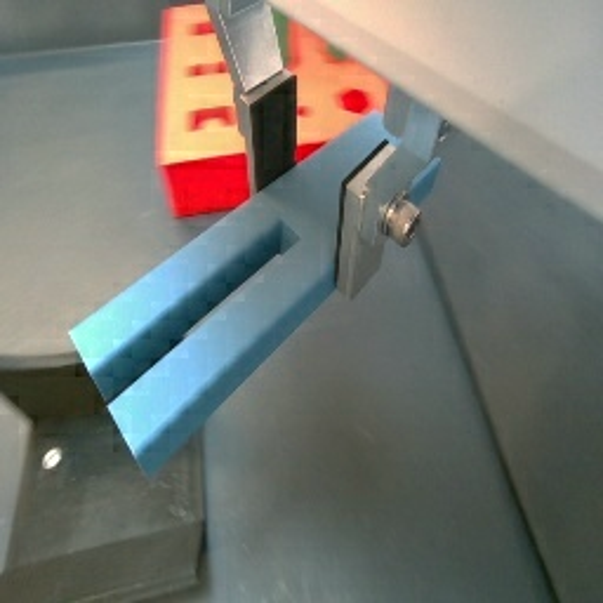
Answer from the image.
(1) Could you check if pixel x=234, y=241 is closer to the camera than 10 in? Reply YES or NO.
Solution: YES
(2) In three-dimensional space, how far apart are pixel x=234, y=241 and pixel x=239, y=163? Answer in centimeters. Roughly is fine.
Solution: Looks like 21 cm.
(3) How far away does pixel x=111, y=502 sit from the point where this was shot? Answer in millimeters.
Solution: Roughly 235 mm from the viewpoint.
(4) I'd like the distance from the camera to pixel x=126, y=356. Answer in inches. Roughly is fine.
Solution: Approximately 5 in.
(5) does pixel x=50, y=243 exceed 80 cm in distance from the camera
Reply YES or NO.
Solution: NO
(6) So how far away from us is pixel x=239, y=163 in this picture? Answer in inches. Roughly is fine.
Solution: 13 in, roughly.
